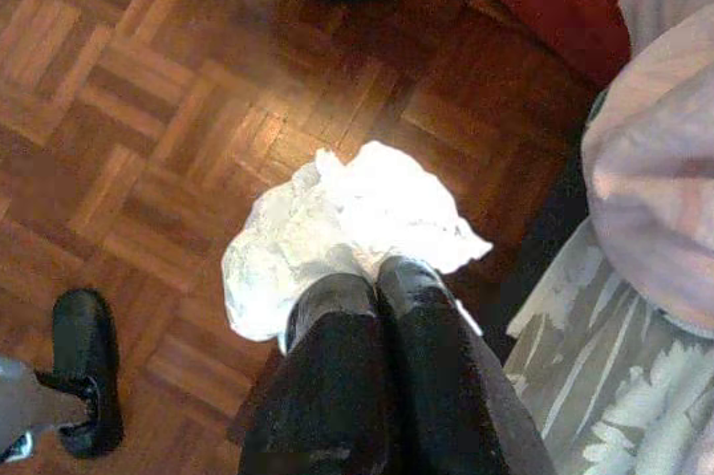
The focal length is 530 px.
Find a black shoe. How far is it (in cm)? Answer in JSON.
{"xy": [84, 331], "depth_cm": 64.1}
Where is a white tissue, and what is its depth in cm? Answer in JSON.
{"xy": [339, 218], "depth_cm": 10.7}
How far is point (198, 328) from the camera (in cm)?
66.4
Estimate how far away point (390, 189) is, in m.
0.112
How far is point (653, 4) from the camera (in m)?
0.339
